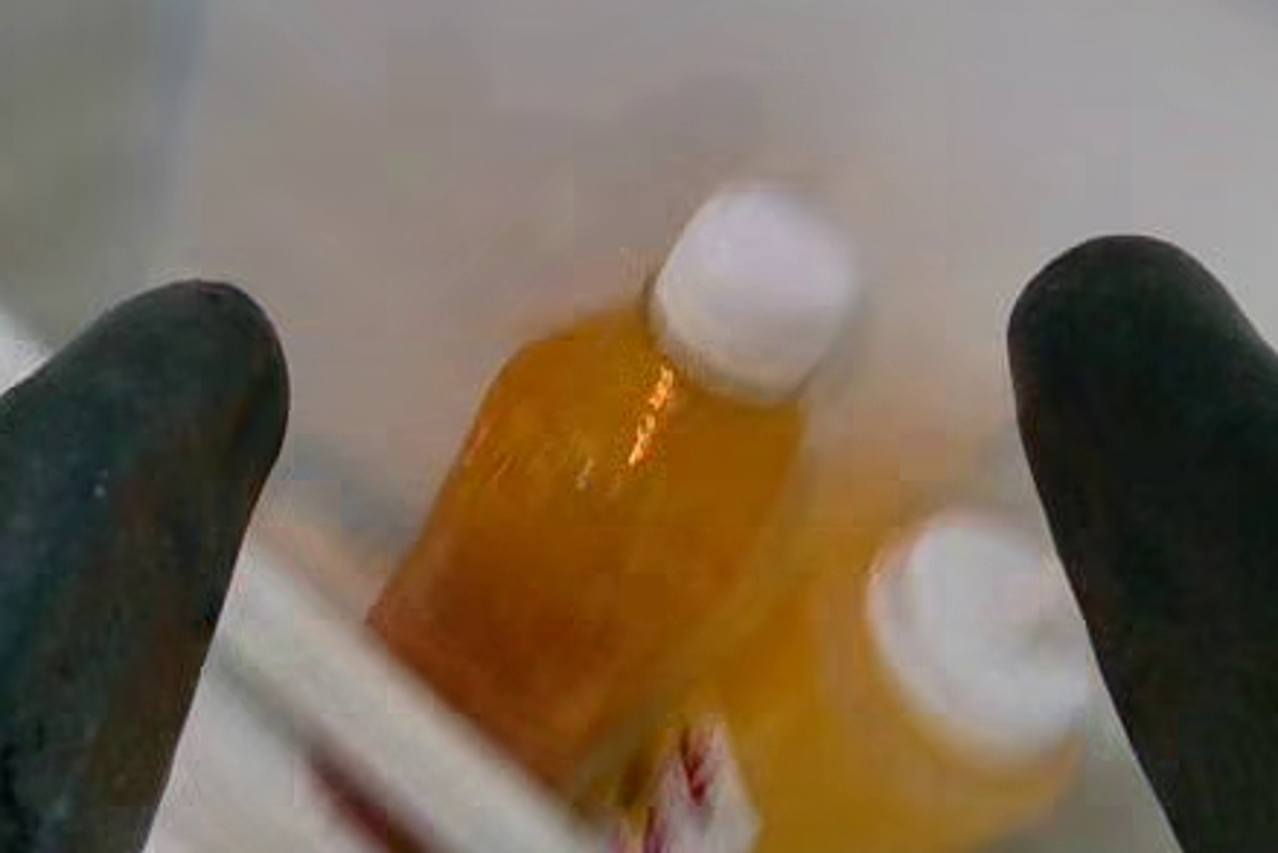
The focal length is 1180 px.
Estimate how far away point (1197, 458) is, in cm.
7.6
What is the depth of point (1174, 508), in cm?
7.9
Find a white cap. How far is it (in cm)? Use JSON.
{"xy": [758, 280], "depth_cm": 17.0}
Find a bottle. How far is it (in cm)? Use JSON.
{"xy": [583, 557], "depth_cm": 19.6}
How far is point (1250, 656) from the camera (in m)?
0.071
